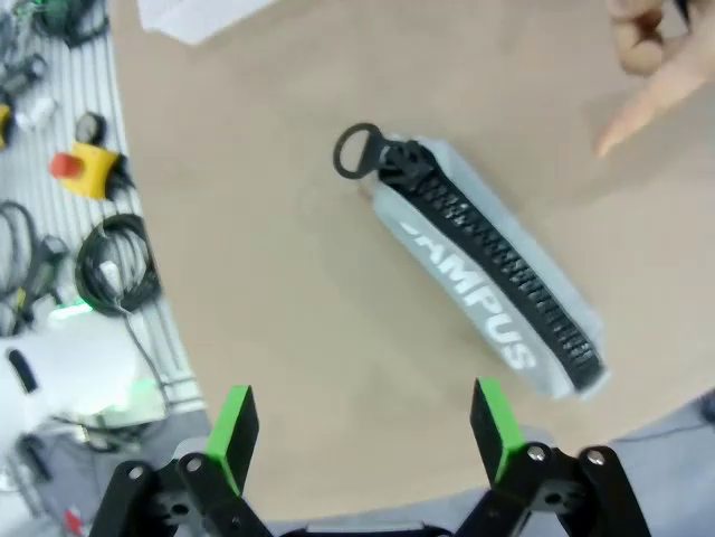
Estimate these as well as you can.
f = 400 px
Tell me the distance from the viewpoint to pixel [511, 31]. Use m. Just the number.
0.292
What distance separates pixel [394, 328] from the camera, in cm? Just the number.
33.4
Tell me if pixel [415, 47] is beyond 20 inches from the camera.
No.
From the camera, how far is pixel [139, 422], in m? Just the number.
0.529
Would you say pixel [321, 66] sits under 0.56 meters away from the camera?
Yes.
